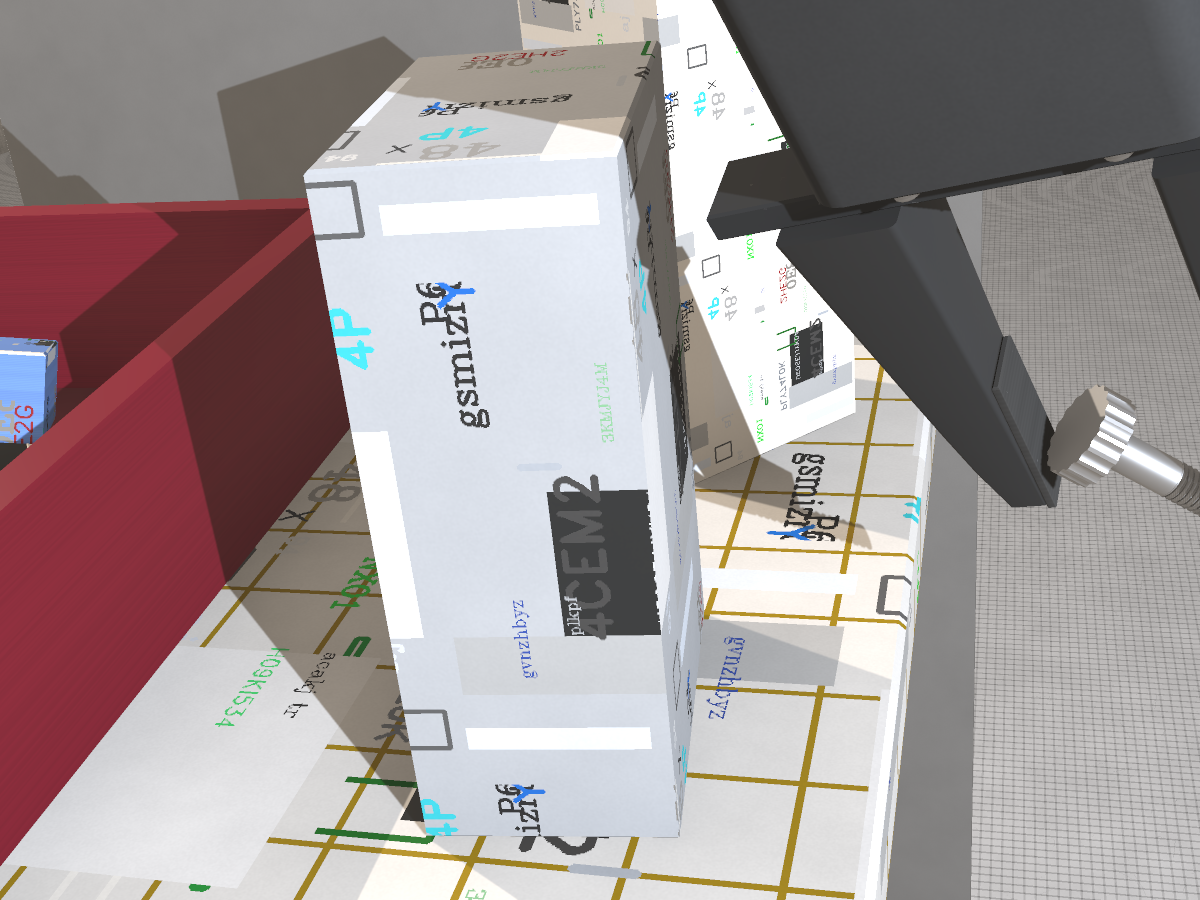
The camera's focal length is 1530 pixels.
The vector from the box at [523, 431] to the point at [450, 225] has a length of 44 mm.
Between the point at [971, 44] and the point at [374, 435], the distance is 142 mm.
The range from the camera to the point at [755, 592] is 434 mm.
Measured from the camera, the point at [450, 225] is 284 mm away.
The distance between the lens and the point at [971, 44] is 220 mm.
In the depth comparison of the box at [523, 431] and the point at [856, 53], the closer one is the point at [856, 53].
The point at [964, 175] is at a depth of 239 mm.
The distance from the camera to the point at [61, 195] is 1036 mm.
